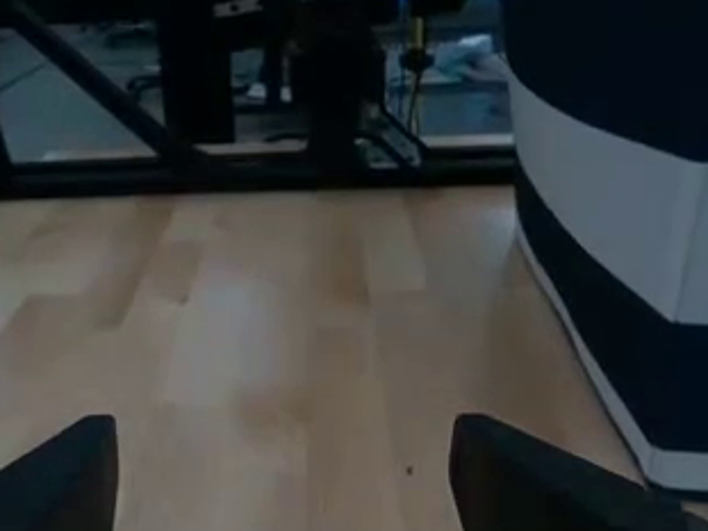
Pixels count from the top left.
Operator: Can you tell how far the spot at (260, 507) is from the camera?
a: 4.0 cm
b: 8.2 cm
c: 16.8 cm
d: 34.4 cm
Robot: d: 34.4 cm
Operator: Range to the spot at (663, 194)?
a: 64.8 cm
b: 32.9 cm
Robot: b: 32.9 cm
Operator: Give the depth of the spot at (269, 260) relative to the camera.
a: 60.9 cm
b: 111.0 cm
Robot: a: 60.9 cm
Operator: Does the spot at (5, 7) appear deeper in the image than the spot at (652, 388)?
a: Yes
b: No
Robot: a: Yes
